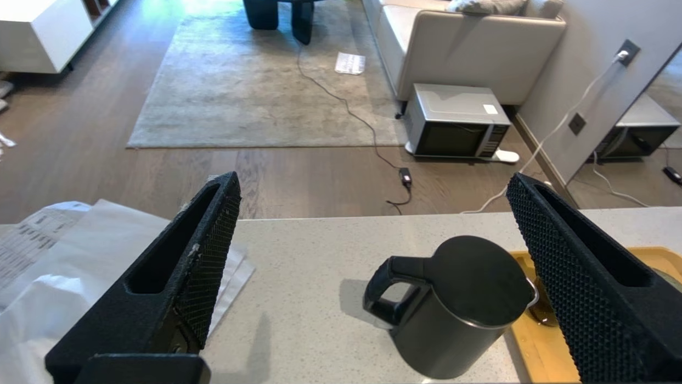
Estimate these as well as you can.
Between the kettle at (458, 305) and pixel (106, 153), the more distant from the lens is pixel (106, 153).
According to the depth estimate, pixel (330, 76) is 2.4 m from the camera.
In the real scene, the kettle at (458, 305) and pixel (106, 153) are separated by 2.0 m, point to point.
